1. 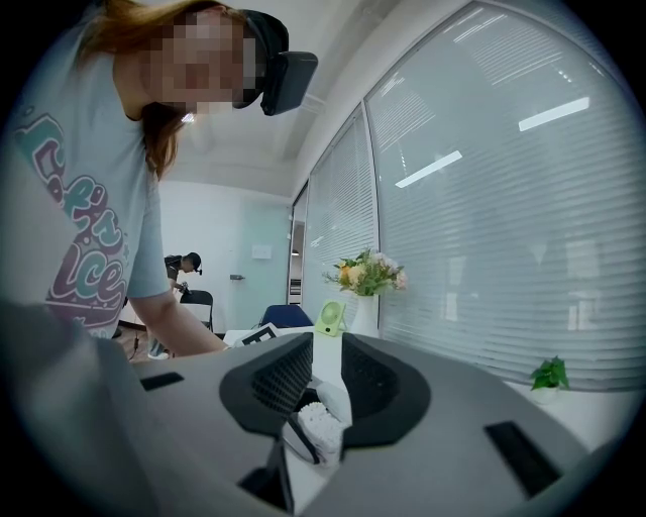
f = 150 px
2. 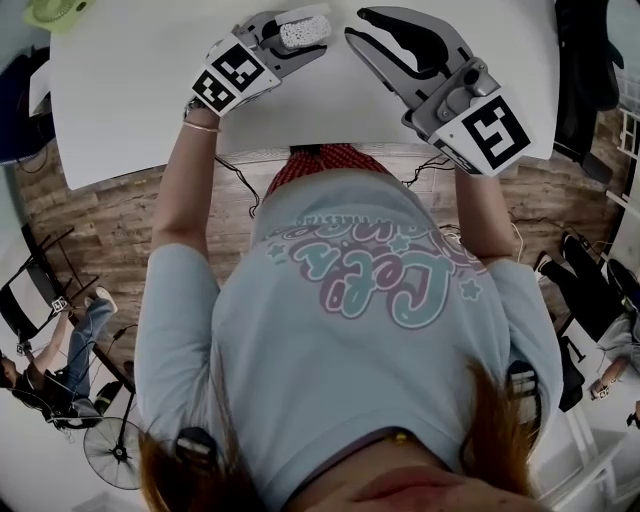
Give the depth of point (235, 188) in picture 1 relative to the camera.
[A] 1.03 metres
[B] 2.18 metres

B

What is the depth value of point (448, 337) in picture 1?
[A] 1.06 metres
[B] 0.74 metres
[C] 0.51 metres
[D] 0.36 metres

D

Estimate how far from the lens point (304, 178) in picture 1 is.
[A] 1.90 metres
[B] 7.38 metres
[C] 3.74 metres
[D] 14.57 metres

A

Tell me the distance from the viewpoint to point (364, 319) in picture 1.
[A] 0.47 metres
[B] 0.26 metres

A

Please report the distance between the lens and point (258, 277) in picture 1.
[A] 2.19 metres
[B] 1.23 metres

A

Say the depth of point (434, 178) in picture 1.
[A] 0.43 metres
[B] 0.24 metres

A

